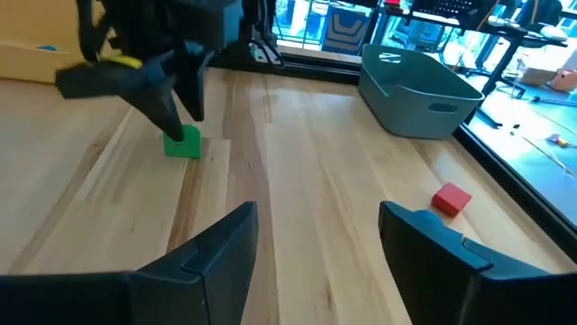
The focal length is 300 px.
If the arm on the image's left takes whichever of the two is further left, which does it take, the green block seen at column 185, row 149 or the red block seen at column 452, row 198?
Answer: the green block
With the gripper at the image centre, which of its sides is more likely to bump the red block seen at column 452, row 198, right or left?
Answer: right
